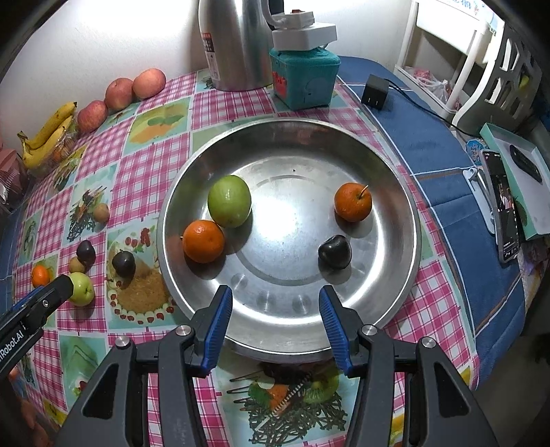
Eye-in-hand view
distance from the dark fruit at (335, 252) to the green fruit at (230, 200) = 9 centimetres
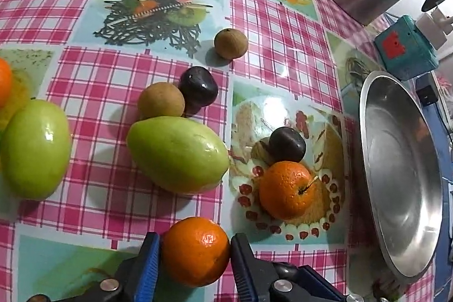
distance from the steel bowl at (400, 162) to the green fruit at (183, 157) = 28 centimetres
